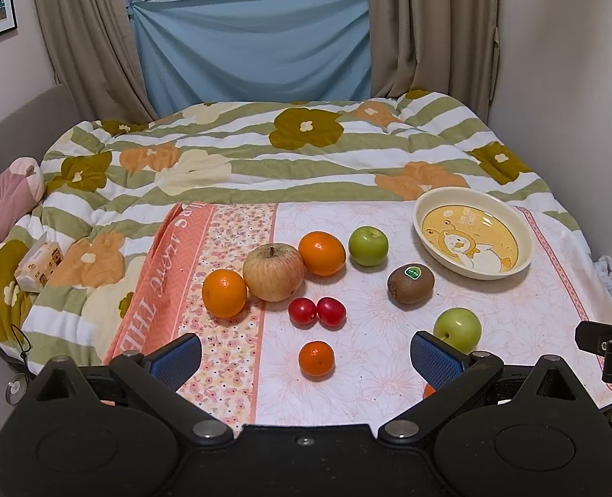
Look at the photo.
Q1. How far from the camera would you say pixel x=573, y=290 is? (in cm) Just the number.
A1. 37.4

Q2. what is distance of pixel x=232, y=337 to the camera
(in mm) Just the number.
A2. 365

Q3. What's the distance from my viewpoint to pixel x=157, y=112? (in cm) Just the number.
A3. 152.4

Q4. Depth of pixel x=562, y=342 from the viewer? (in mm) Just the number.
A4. 318

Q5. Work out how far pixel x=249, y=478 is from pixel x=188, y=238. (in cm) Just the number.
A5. 48.6

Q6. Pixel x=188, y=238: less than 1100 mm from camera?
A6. Yes

